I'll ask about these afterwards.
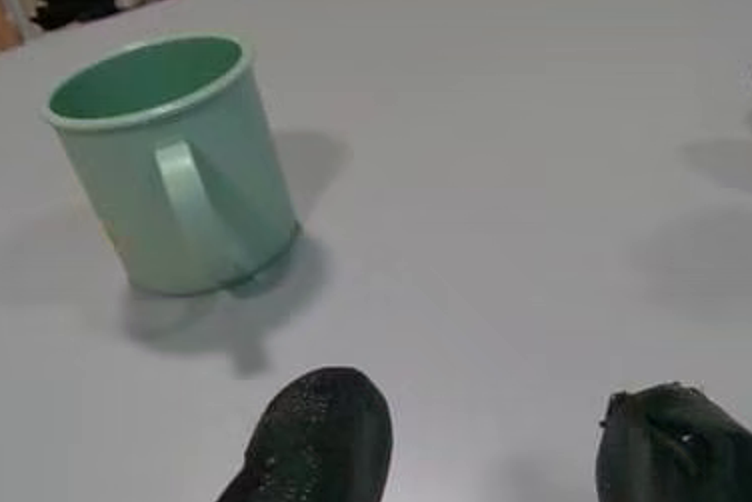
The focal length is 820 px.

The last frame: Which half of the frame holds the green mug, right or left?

Left

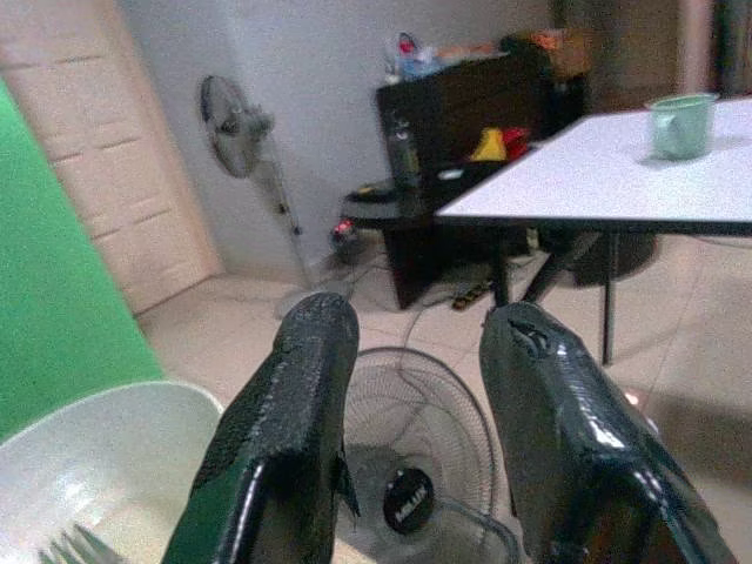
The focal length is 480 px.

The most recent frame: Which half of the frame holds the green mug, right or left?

Right

